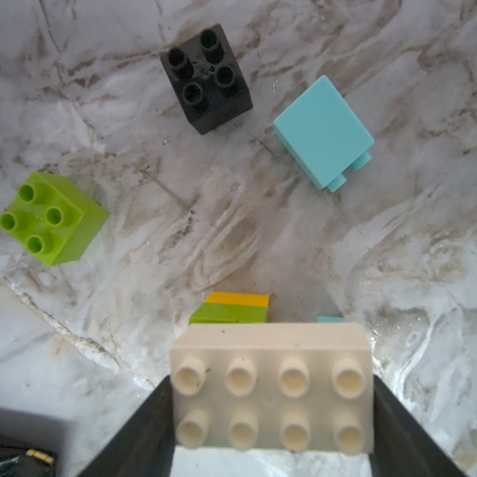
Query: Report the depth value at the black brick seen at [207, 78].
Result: 123 millimetres
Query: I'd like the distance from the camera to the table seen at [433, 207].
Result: 141 millimetres
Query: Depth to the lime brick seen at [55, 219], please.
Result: 127 millimetres
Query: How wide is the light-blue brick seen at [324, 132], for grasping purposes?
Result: 34 millimetres
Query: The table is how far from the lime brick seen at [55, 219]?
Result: 189 millimetres
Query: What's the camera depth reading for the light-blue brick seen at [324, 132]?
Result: 126 millimetres
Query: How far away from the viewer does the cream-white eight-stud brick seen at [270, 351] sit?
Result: 82 millimetres
